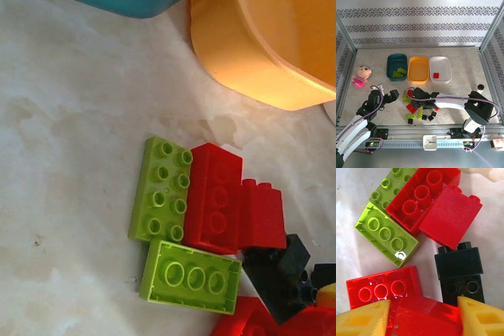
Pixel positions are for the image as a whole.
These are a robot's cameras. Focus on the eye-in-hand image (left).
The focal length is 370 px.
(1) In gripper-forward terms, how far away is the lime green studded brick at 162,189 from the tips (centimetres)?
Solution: Estimated 11.2 cm.
